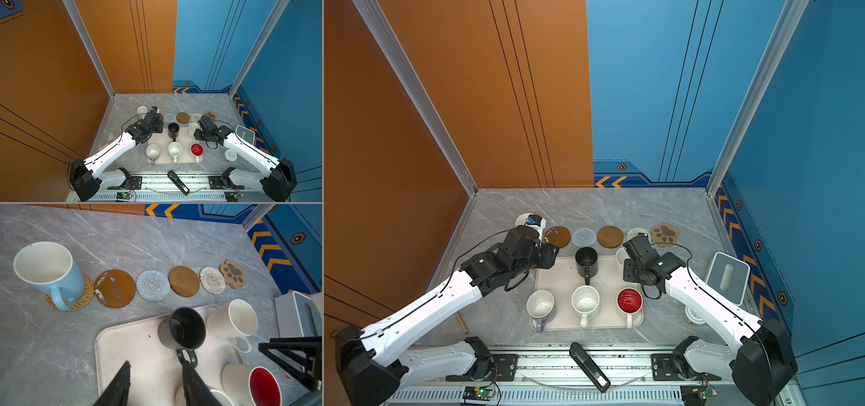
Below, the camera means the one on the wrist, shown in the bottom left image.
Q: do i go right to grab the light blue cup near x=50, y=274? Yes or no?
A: no
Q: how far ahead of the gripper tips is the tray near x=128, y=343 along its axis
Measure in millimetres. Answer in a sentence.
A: Depth-wise, along the approach, the tray near x=128, y=343 lies in front of the fingers by 149 mm.
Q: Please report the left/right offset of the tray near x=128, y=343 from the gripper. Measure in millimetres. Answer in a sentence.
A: The horizontal offset in the image from the tool tip to the tray near x=128, y=343 is 68 mm to the left.
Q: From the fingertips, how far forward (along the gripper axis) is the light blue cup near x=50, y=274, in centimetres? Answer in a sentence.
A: Ignoring sideways offset, the light blue cup near x=50, y=274 is ahead of the fingertips along the gripper's pointing direction by 19.3 cm.
